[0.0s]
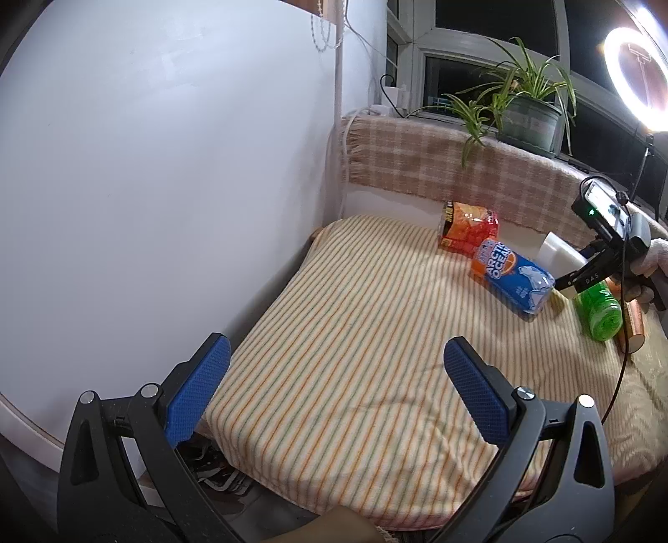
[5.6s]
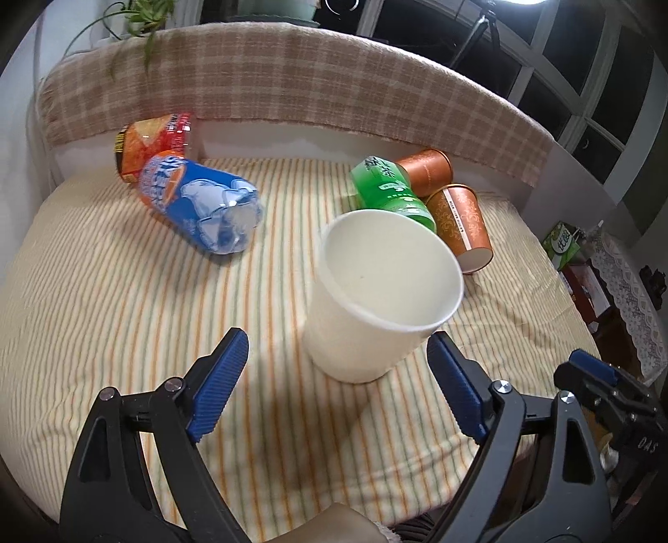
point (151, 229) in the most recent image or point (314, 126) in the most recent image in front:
point (151, 229) in the most recent image
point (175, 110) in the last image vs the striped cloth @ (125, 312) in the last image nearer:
the striped cloth @ (125, 312) in the last image
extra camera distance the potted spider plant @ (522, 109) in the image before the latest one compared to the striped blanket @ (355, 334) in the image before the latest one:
6.7cm
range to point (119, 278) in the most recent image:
17.4cm
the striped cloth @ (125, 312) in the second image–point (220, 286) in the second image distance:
9.0cm
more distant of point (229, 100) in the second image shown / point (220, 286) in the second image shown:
point (229, 100) in the second image shown
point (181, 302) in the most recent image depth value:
18.1cm
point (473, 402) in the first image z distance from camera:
7.4cm
